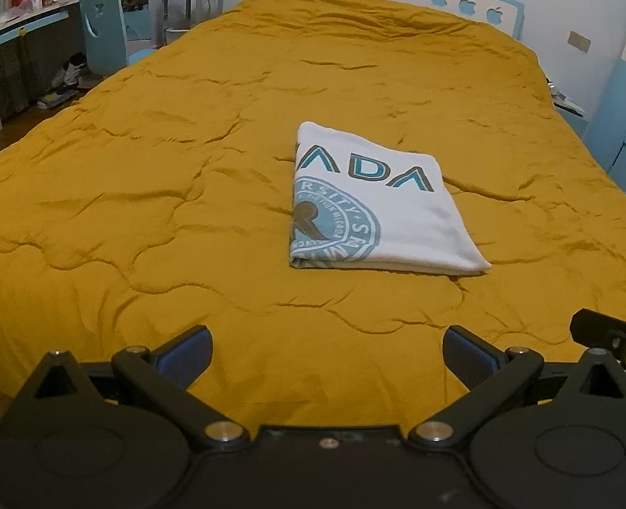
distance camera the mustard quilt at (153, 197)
404 millimetres
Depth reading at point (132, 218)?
361 millimetres
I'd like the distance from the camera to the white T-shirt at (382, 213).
397 millimetres
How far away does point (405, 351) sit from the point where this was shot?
262 millimetres
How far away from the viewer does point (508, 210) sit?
518 millimetres
